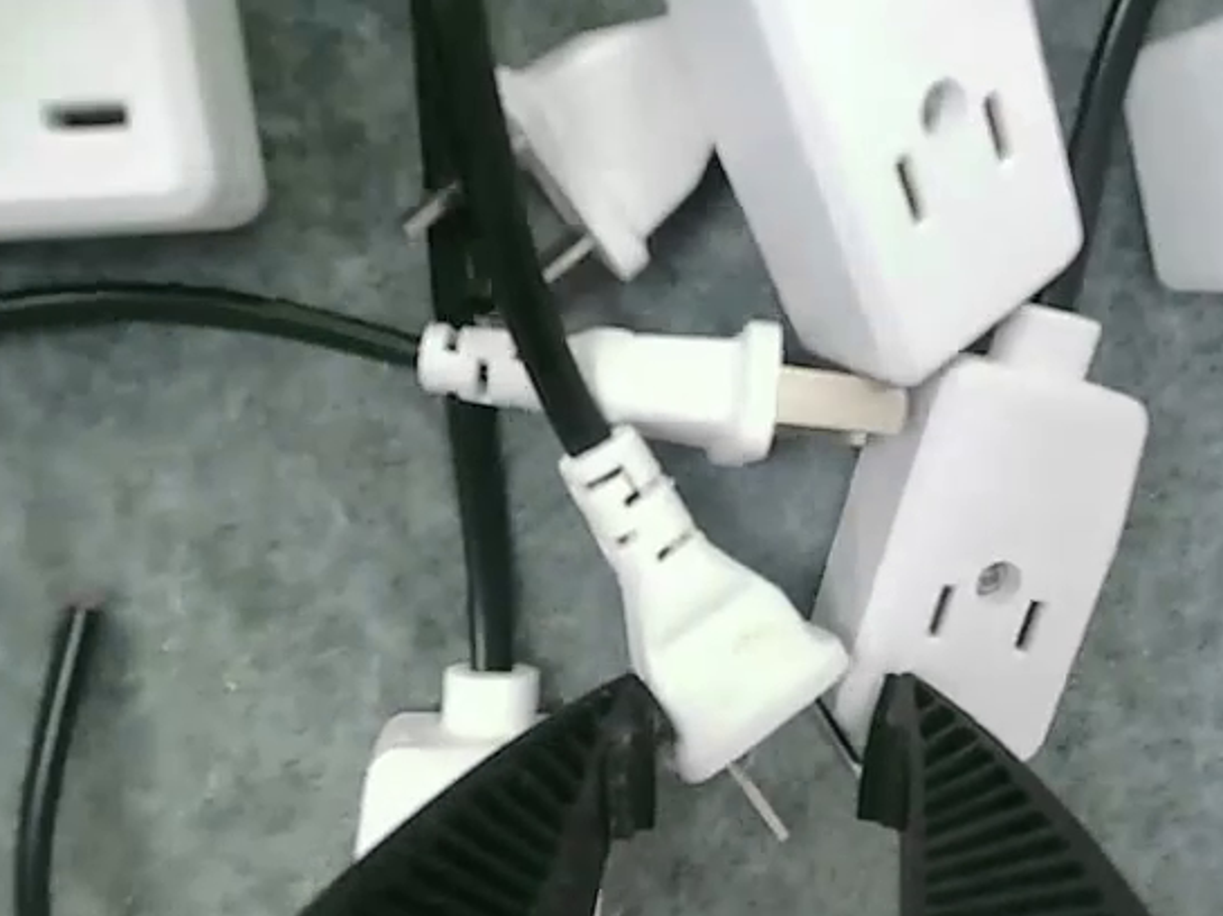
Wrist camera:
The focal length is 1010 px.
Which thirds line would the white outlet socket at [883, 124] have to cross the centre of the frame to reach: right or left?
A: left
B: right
A
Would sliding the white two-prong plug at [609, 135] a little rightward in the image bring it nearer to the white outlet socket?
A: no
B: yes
B
